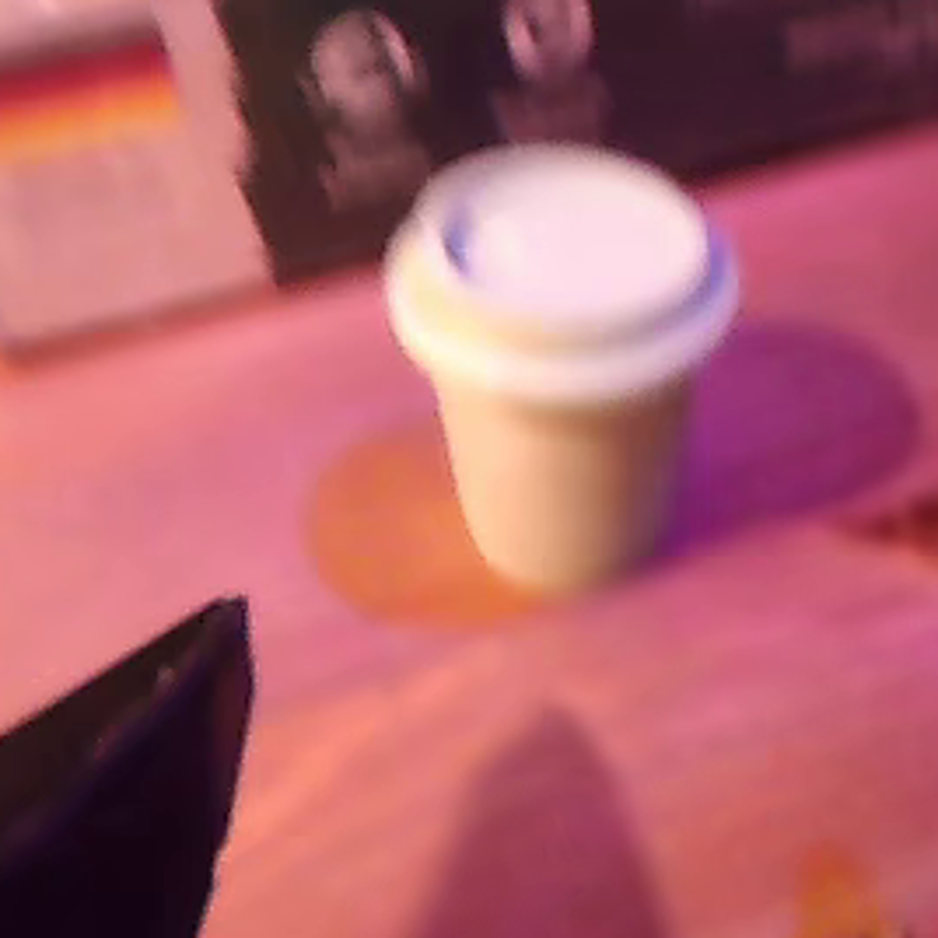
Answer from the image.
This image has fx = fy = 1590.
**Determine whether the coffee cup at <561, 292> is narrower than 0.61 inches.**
no

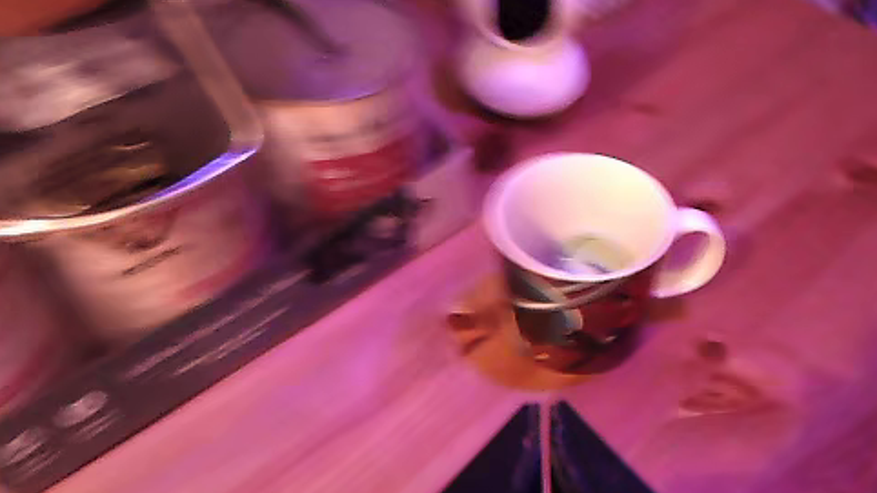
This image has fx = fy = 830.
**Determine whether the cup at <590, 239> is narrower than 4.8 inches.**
yes

